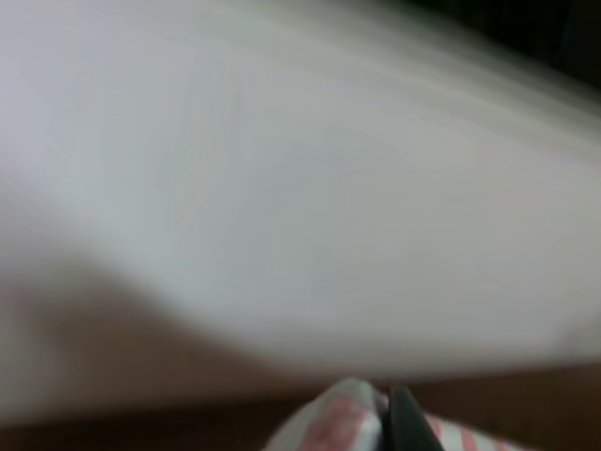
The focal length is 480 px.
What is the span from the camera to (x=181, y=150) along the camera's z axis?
0.287 metres

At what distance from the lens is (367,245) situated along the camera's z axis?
1.277 feet

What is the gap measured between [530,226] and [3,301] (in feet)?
1.393

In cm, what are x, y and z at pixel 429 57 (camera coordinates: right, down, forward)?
(8.1, -10.5, 29.5)

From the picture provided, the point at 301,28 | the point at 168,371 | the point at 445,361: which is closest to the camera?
the point at 301,28

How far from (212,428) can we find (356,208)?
0.270m

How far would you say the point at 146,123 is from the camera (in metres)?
0.271

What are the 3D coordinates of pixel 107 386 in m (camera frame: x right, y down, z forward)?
(-0.157, 0.133, 0.414)

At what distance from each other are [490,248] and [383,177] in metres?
0.170

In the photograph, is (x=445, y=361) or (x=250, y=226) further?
(x=445, y=361)

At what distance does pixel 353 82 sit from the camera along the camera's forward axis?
0.946 feet

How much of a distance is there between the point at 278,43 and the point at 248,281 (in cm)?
18.2

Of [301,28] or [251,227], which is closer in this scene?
[301,28]

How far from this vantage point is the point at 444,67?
303mm

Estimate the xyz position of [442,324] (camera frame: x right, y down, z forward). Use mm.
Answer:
(158, 109, 516)

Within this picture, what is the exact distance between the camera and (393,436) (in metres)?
0.070

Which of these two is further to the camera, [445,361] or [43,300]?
[445,361]

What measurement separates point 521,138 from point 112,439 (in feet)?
1.397

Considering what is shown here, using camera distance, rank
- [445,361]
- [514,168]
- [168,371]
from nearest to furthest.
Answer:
[514,168] < [168,371] < [445,361]

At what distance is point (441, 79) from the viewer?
0.306 metres

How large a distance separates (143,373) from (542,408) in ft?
1.890

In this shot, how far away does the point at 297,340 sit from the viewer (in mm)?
452

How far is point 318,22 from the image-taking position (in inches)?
10.32
